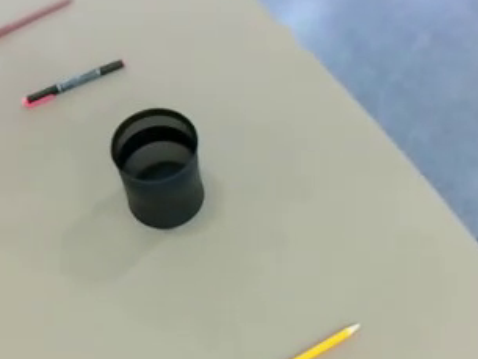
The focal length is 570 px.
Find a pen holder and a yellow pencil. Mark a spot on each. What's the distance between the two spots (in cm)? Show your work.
Pen holder: pixel (154, 148), depth ≈ 56.7 cm
Yellow pencil: pixel (345, 333), depth ≈ 53.2 cm
Gap across the image ≈ 26.0 cm
Depth gap = 56.7 − 53.2 = 3.5 cm
Straight-line distance = √(gap across the image² + depth gap²) = √(26.0² + 3.5²) = 26.2 cm
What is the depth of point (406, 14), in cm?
191.4
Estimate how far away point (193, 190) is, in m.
0.555
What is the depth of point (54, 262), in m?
0.588
